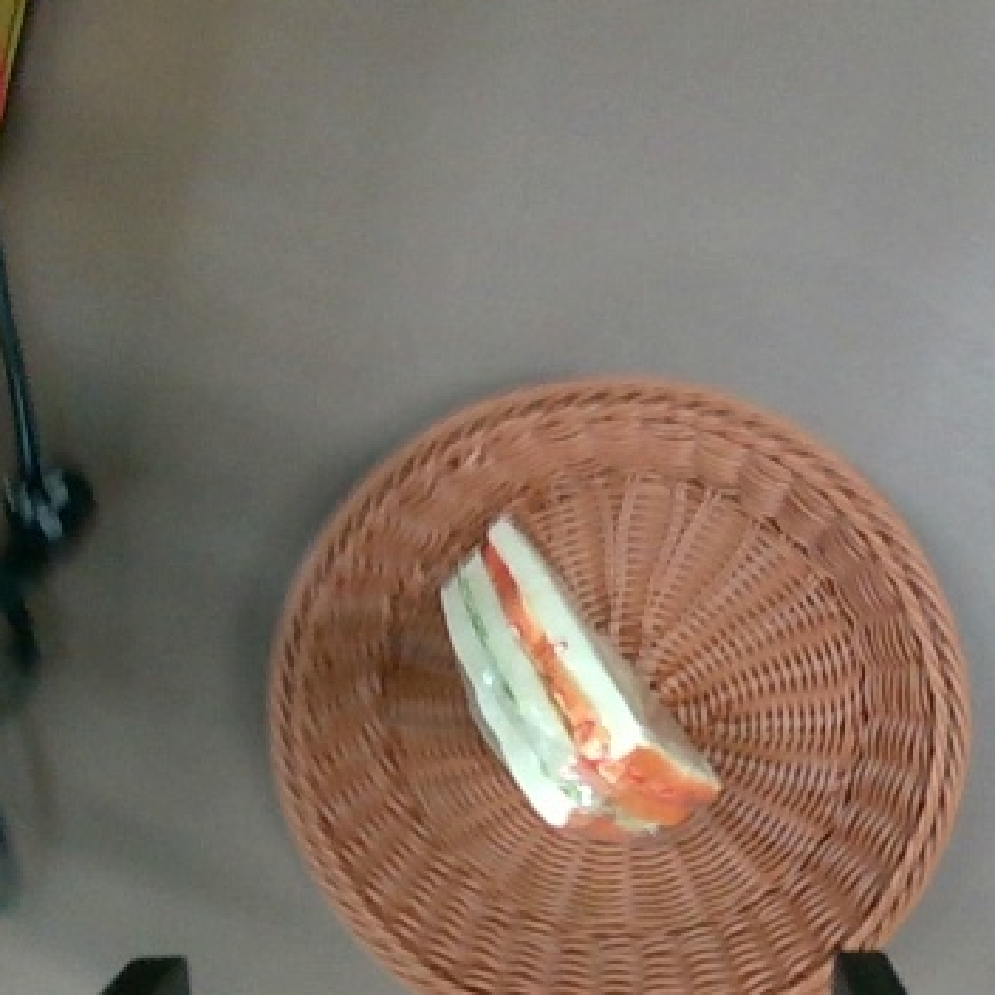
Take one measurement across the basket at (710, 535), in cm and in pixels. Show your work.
True size ~ 29.1 cm
Edge pixels: (363, 938), (875, 493)
Size in the image = sqrt((875 - 363)**2 + (938 - 493)**2) = 678 px
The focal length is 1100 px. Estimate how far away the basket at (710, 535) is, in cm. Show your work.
Distance from the camera = focal length * true size / size in the image = 1100 * 29.1 / 678 = 47.2 cm
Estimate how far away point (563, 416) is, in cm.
44.4
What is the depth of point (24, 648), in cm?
53.0
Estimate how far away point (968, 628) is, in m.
0.500
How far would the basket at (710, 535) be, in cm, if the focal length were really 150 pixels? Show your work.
Distance from the camera = focal length * true size / size in the image = 150 * 29.1 / 678 = 6.4 cm
